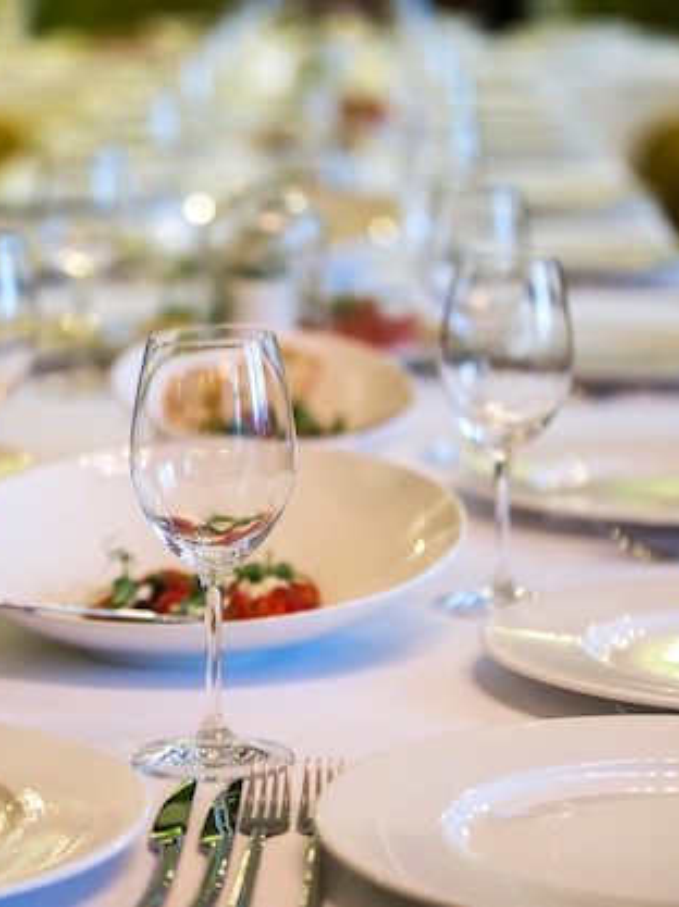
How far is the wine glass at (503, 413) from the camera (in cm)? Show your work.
Edges: (505, 256), (505, 604)
Real size ≈ 20.0 cm
Size in the image = 604 − 256 = 348 px
Focal length ≈ 3060 px
Distance from the camera = focal length × real size ÷ size in the image = 3060 × 20.0 ÷ 348 = 175.9 cm
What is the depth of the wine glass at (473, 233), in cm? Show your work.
Edges: (515, 186), (435, 319)
Real size ≈ 12.6 cm
Size in the image = √((515 − 435)² + (319 − 186)²) = 155 px
Distance from the camera = focal length × real size ÷ size in the image = 3060 × 12.6 ÷ 155 = 248.7 cm
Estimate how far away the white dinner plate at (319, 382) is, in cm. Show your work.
Edges: (121, 353), (413, 403)
Real size ≈ 22.3 cm
Size in the image = √((413 − 121)² + (403 − 353)²) = 296 px
Distance from the camera = focal length × real size ÷ size in the image = 3060 × 22.3 ÷ 296 = 230.5 cm
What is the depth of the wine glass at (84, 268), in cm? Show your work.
Edges: (80, 155), (87, 360)
Real size ≈ 22.4 cm
Size in the image = √((87 − 80)² + (360 − 155)²) = 205 px
Distance from the camera = focal length × real size ÷ size in the image = 3060 × 22.4 ÷ 205 = 334.4 cm
